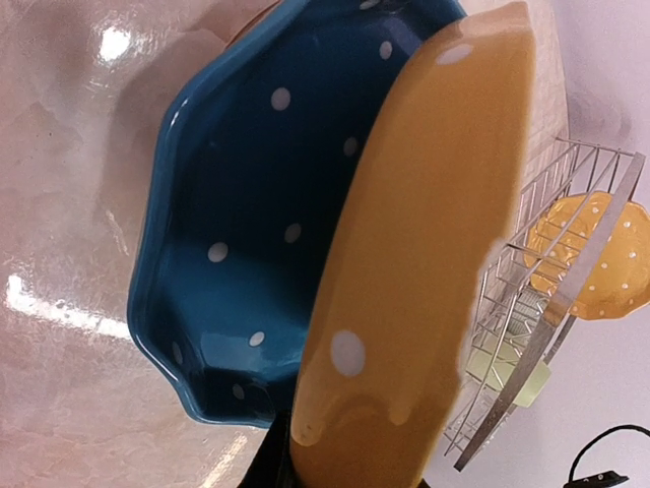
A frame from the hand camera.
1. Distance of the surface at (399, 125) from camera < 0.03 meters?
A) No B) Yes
A
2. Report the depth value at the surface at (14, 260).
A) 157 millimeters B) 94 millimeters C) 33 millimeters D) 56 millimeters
B
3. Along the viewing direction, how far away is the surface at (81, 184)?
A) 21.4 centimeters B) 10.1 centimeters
B
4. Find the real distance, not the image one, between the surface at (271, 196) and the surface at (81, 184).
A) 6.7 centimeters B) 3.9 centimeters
A
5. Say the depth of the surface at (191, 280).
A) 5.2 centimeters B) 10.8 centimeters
B
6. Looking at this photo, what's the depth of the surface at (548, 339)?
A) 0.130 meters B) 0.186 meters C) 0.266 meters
B
